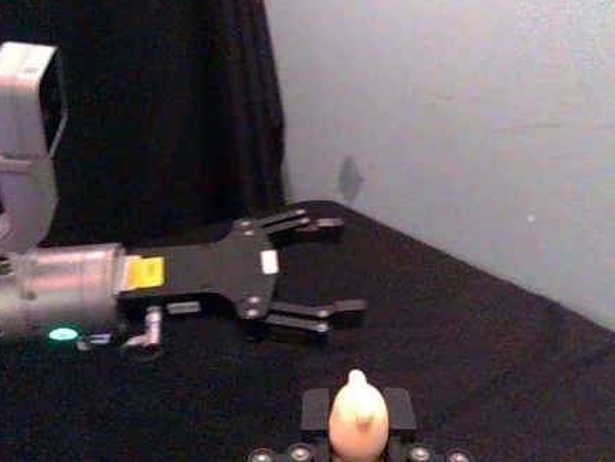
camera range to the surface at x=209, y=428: 428 mm
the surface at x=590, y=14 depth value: 422 mm
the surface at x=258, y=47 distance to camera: 929 mm
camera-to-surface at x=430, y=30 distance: 587 mm
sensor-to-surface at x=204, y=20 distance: 939 mm
